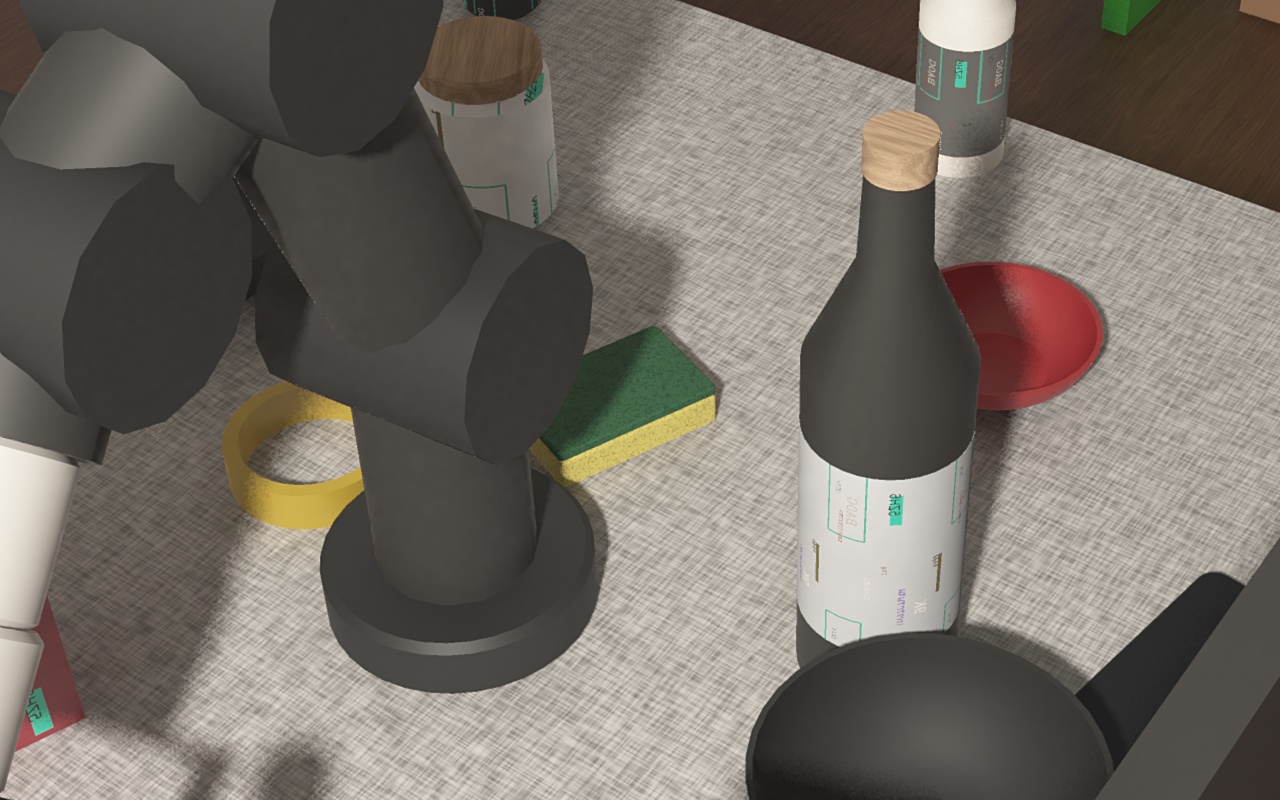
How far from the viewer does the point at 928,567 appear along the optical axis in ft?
3.214

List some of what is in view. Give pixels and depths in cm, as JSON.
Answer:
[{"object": "bottle", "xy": [886, 417], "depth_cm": 91.5}, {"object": "jar", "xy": [494, 115], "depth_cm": 125.1}]

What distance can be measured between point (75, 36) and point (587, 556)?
0.400m

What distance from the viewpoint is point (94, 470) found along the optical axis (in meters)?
1.181

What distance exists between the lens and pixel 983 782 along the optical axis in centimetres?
99.5

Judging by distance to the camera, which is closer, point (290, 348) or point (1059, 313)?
point (290, 348)

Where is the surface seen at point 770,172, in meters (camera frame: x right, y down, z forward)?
(0.079, -0.138, 1.356)

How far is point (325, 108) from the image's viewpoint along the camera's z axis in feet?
2.516

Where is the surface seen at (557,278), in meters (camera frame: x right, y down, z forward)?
(-0.036, -0.052, 0.960)

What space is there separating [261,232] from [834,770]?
0.524 m

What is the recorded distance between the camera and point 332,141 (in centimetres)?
77.7

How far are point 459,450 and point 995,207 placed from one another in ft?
1.553

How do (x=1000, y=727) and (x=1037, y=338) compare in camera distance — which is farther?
(x=1037, y=338)

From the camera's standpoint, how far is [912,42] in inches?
120.05

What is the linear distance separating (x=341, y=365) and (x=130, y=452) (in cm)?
28.3

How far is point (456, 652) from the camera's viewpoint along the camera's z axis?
1.034m

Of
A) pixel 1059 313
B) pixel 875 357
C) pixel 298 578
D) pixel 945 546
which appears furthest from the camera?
pixel 1059 313

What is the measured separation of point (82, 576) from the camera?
1.123m
